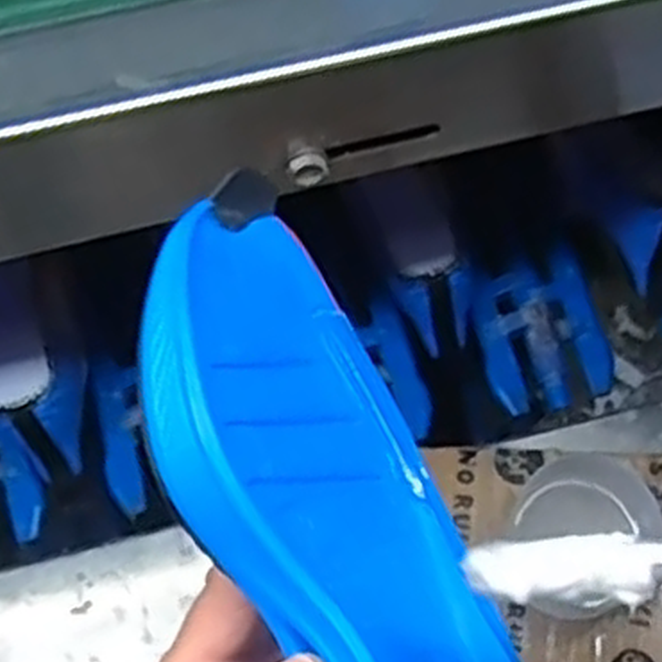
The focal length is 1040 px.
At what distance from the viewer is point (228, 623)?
30.4 centimetres

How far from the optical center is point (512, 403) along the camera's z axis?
777mm

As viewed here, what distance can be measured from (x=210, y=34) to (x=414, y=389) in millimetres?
449

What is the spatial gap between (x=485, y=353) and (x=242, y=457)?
1.718ft

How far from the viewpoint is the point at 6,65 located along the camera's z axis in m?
0.37

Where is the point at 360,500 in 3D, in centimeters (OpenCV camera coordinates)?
(0.9, 5.2, 31.3)

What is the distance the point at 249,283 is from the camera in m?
0.32

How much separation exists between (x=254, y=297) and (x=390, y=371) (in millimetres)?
485

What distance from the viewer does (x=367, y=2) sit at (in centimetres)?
38.0

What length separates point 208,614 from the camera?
1.008ft

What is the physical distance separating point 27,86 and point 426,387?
0.47 m

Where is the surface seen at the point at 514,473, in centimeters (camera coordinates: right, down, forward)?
(12.7, 9.8, 70.5)

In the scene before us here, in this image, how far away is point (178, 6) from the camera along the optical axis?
0.38 metres

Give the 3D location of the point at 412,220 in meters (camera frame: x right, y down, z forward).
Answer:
(0.058, -0.074, 0.742)

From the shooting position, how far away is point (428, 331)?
0.77m

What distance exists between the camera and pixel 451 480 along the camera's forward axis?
707 mm

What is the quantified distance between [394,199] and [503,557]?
509mm
